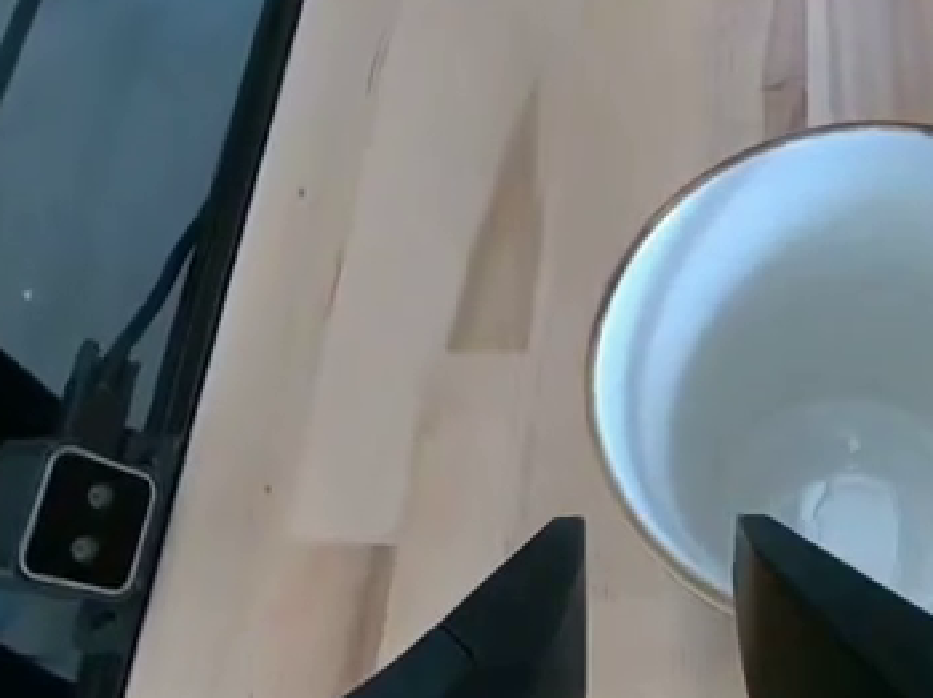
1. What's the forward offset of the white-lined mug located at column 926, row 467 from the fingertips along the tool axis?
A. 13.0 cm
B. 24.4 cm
A.
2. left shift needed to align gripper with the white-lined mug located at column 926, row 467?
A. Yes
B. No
B.
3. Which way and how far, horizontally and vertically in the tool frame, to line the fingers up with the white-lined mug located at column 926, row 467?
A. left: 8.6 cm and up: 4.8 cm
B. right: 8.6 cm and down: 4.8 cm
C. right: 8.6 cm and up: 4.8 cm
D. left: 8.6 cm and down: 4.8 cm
B.
